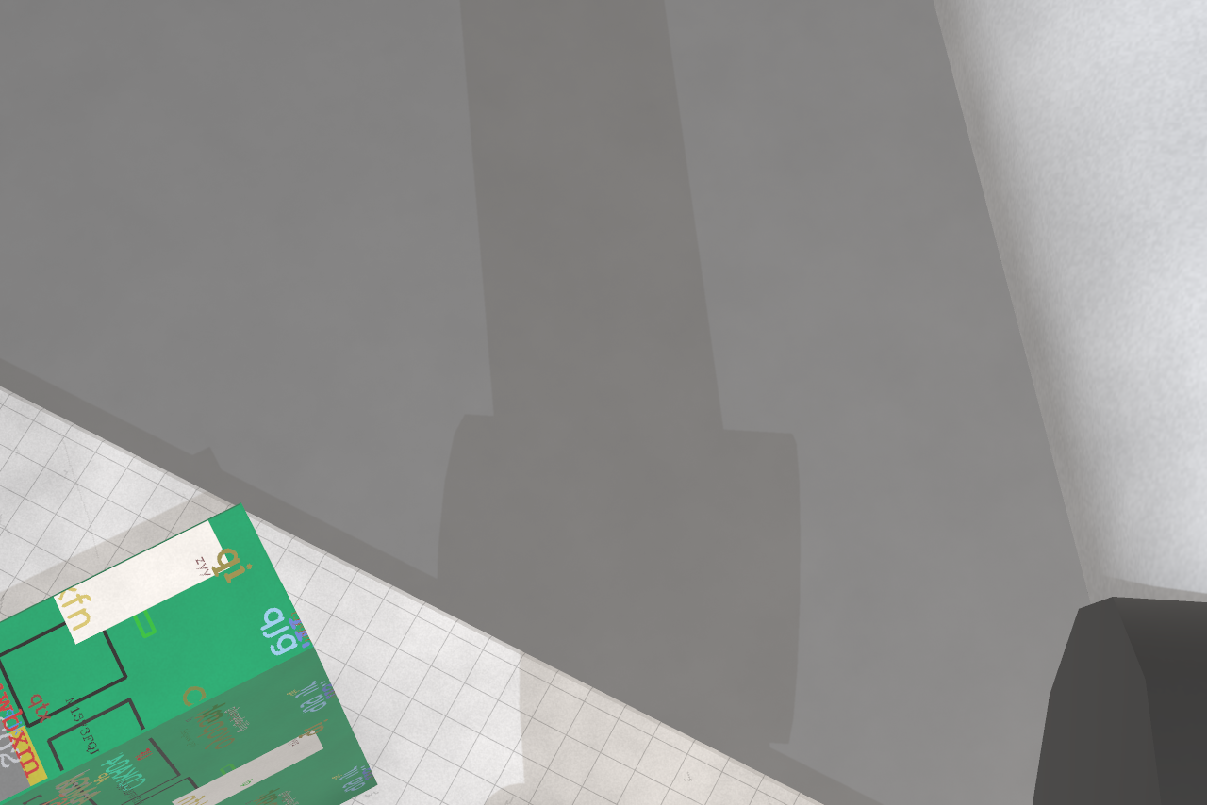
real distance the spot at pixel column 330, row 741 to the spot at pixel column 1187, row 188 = 57.2 cm
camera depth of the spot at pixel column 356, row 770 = 87.6 cm
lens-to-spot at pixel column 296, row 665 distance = 73.8 cm
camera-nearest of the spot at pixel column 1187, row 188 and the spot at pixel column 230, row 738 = The spot at pixel column 1187, row 188
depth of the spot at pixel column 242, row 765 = 80.1 cm
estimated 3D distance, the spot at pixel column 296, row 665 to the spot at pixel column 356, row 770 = 14.8 cm
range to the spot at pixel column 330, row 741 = 82.7 cm
